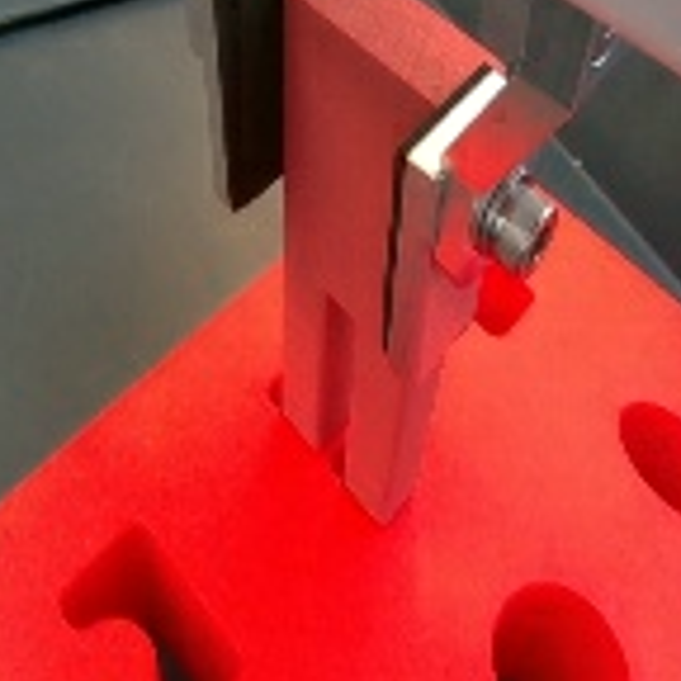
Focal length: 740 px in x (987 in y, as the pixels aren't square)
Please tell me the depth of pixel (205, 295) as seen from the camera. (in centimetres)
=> 29.5 centimetres
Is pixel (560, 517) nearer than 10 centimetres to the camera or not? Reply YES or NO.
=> NO
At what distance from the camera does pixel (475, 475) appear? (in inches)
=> 8.3 inches
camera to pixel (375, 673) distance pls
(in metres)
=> 0.177 metres
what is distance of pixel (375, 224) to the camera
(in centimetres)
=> 14.3 centimetres
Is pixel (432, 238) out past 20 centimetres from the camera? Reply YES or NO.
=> NO
